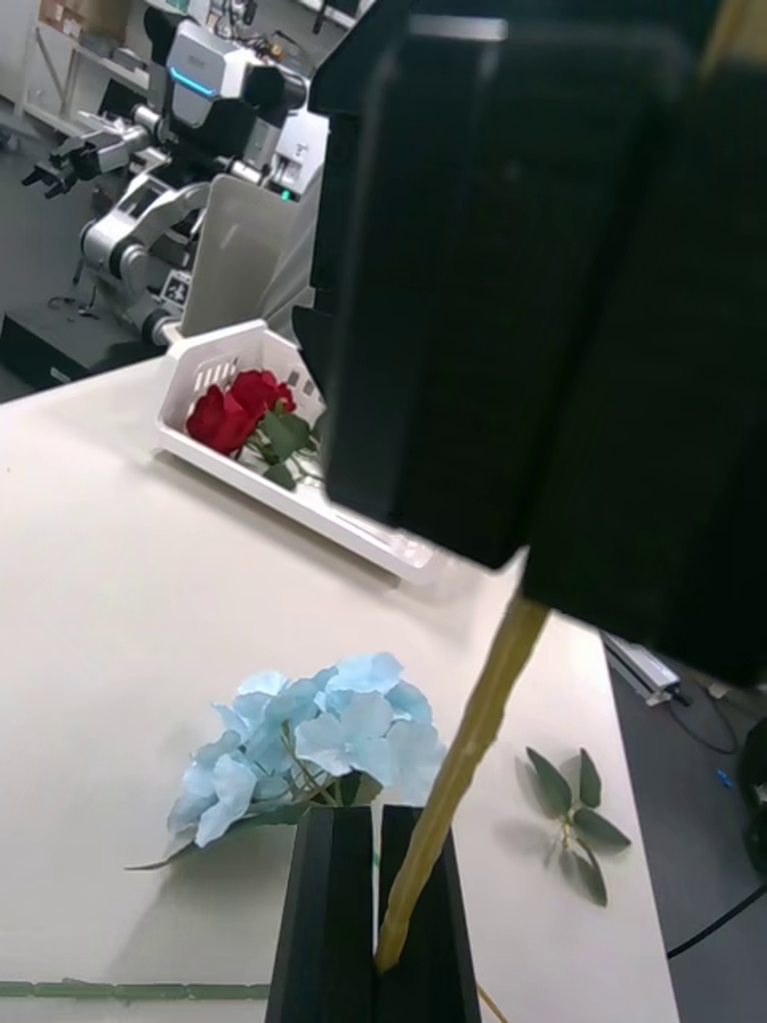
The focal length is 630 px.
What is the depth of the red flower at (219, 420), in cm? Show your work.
Real size: about 6.5 cm
Endpoints: (196, 407), (247, 436)
Size in the image = sqrt((247 - 196)^2 + (436 - 407)^2) = 59 px
Distance = focal length * real size / size in the image = 630 * 6.5 / 59 = 69.4 cm
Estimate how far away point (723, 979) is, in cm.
149.0
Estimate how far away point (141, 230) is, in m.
1.956
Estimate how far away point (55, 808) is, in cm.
34.2
